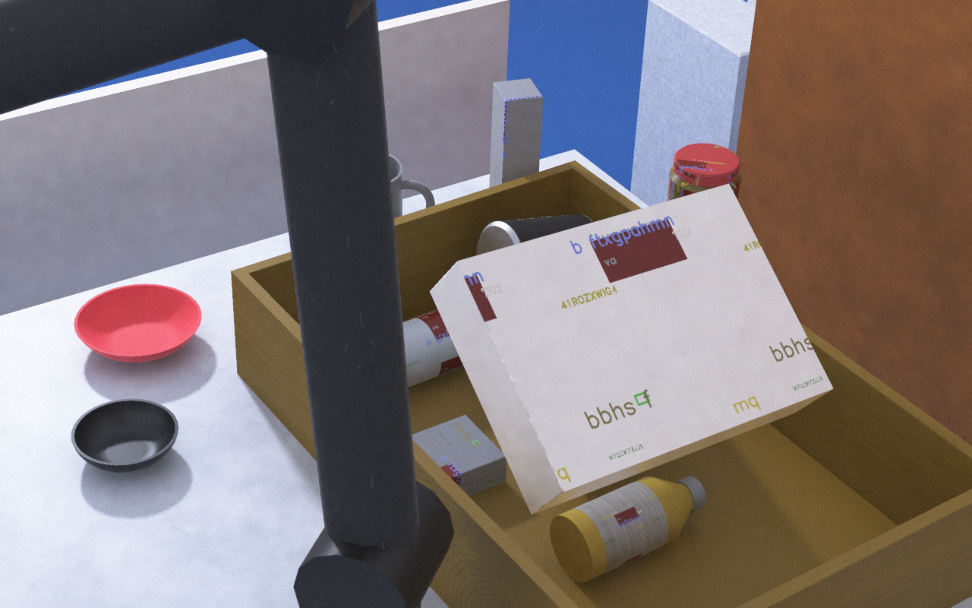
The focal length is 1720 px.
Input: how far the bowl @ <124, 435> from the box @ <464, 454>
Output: 0.32m.
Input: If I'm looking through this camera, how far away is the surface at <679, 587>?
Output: 1.44m.
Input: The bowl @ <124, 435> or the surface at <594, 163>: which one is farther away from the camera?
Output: The surface at <594, 163>.
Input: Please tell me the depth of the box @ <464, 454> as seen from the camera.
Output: 1.53m.
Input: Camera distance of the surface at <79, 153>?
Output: 1.89m.
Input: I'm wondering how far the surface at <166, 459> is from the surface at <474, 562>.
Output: 0.36m.
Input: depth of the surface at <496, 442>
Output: 1.59m.
